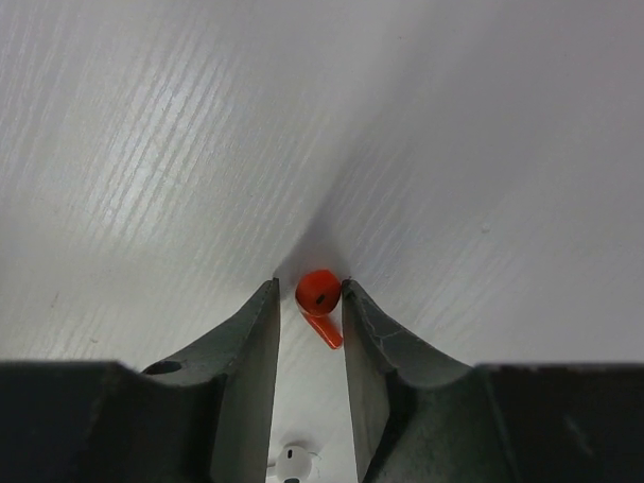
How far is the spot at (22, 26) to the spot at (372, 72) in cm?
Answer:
About 10.5cm.
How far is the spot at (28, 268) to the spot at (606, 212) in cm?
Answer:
About 20.6cm.
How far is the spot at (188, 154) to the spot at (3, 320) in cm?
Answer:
About 10.2cm.
